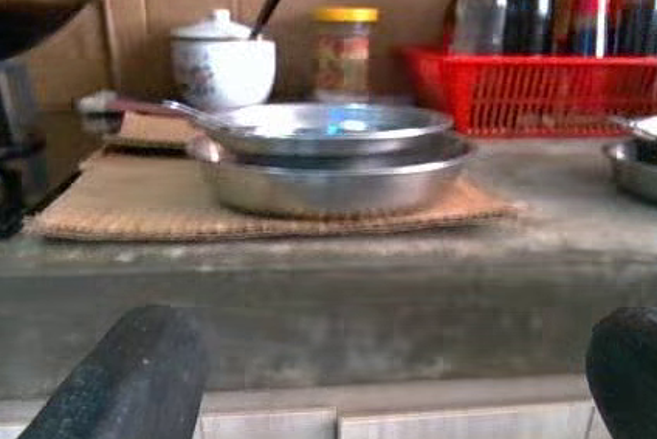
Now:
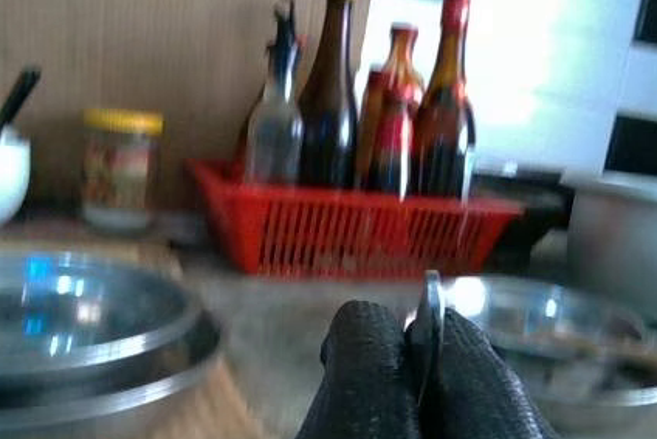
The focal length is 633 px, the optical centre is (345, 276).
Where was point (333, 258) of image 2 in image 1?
[534, 116]
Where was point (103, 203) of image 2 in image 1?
[332, 86]
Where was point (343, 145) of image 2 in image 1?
[542, 12]
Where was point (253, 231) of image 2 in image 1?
[465, 95]
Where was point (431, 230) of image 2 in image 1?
[627, 85]
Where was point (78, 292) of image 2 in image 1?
[362, 124]
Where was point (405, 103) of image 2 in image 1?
out of view
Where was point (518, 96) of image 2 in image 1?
out of view
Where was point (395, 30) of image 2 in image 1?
out of view
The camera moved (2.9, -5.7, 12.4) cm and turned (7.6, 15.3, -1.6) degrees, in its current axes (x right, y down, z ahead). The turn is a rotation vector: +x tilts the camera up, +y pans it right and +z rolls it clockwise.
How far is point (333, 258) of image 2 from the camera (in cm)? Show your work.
Match in image 1: (534, 116)
Lens distortion: small
With the camera's turn undone = (534, 116) rotated by (-7.6, -15.3, 1.6) degrees = (360, 211)
Parallax in y = 211 − 258 = -47 px
Pixels from centre = 211 − 276 = -65 px
Depth = (focal length × move down − pixels from centre × move ahead) ÷ parallax = (633 × (-5.7) − (-65) × 12.4) ÷ (-47) = (-3608.1 − (-806)) ÷ (-47) = -2802.1 ÷ (-47) = 59.6 cm
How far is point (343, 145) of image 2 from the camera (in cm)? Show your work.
Match in image 1: (542, 12)
Lens distortion: small
With the camera's turn undone = (542, 12) rotated by (-7.6, -15.3, 1.6) degrees = (368, 118)
Parallax in y = 118 − 145 = -27 px
Pixels from centre = 118 − 276 = -158 px
Depth = (focal length × move down − pixels from centre × move ahead) ÷ parallax = (633 × (-5.7) − (-158) × 12.4) ÷ (-27) = (-3608.1 − (-1959.2)) ÷ (-27) = -1648.9 ÷ (-27) = 61.1 cm
